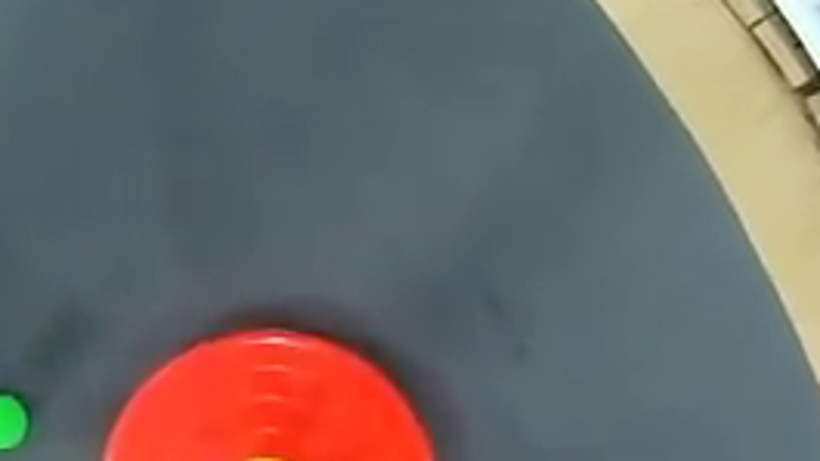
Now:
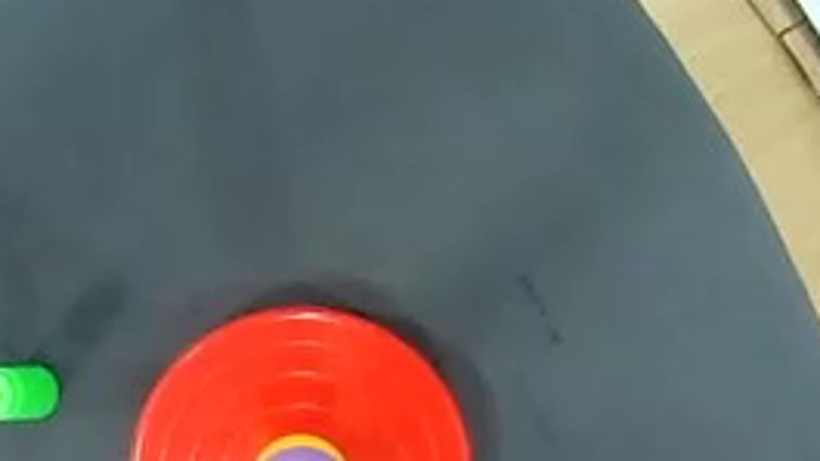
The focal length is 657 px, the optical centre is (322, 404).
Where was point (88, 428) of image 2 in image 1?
[56, 456]
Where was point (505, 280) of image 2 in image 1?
[468, 293]
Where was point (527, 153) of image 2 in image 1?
[487, 164]
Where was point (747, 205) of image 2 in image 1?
[712, 207]
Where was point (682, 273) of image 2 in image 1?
[647, 279]
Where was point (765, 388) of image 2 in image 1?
[735, 389]
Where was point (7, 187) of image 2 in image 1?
out of view
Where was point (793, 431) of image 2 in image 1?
[765, 431]
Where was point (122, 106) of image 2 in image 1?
[82, 133]
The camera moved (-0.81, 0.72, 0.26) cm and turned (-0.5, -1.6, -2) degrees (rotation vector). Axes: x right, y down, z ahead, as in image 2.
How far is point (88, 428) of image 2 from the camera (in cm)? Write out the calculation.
Match in image 1: (56, 456)
Lens distortion: too large to triangulate
Depth ~ 33.2 cm
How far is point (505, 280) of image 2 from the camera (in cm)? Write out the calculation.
Match in image 1: (468, 293)
Lens distortion: too large to triangulate
Depth ~ 33.5 cm
